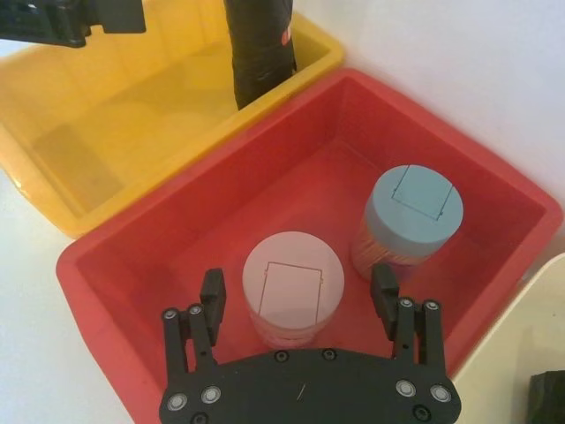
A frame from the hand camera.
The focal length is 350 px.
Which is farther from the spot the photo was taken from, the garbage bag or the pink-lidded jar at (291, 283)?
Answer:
garbage bag
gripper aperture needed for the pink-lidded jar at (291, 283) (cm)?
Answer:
4.8
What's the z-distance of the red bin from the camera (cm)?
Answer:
22.8
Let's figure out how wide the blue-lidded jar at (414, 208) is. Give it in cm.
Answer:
4.6
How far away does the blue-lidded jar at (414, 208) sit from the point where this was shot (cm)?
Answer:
18.6
